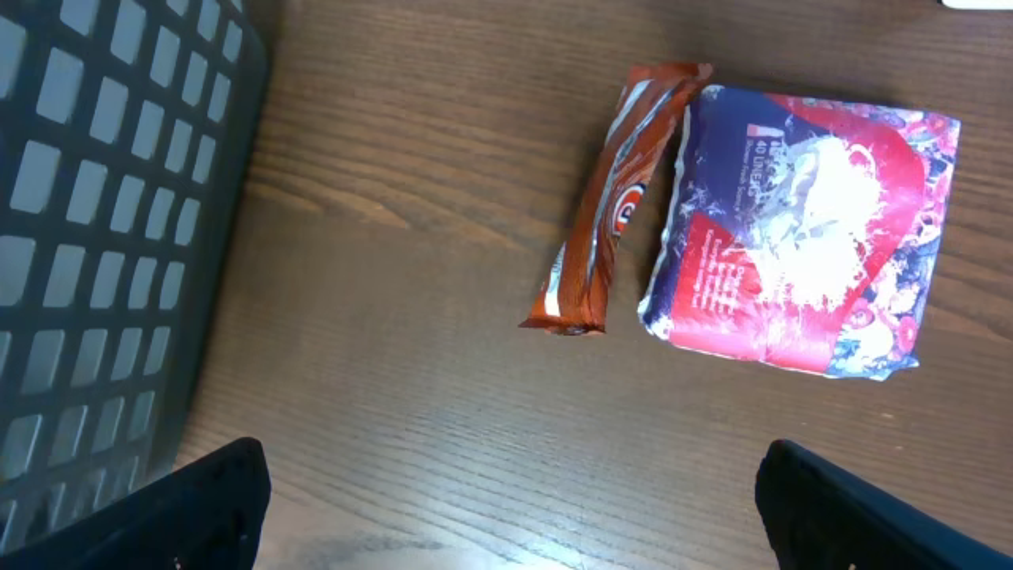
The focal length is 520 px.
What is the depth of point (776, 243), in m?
0.241
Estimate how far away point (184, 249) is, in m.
0.292
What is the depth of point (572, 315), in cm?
26.8
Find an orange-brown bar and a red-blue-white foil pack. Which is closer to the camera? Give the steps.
Orange-brown bar: at (567, 311), depth ≈ 26.8 cm
Red-blue-white foil pack: at (808, 212), depth ≈ 24.0 cm
Comparison: 24.0 < 26.8
Closer to the camera: red-blue-white foil pack
